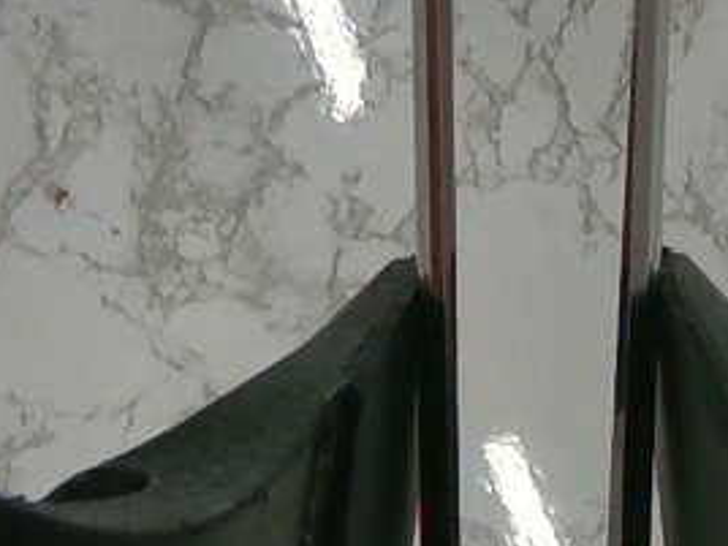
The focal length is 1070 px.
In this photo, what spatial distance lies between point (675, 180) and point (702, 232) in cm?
1.5

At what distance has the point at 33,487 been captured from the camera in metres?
0.299

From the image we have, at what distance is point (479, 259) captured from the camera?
9.81 inches

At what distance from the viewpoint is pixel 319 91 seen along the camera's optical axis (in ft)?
0.757

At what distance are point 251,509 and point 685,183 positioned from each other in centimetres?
18.5

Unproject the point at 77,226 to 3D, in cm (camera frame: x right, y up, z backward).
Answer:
(-6.3, 1.1, -25.5)

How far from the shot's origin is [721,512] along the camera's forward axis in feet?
0.291

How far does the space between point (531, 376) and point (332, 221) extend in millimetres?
64

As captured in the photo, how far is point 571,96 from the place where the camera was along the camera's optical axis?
8.86 inches

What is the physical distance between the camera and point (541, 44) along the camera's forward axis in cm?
22.0

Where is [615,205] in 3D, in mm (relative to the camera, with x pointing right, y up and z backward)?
(57, 15, -239)

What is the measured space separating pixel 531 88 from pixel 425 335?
0.341ft

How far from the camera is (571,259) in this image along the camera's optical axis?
0.247 meters

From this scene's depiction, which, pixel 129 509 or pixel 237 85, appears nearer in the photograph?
pixel 129 509

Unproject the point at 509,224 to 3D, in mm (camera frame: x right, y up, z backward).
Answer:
(33, 11, -244)

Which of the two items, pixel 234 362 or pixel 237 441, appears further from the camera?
pixel 234 362

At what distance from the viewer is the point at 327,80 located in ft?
0.751

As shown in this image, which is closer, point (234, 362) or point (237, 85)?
point (237, 85)

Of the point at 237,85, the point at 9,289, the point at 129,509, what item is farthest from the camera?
the point at 9,289

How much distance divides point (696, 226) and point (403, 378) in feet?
0.457

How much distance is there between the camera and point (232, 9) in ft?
0.731

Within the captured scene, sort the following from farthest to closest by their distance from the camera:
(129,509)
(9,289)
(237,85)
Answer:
(9,289), (237,85), (129,509)

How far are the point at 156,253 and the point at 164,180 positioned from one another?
19 mm
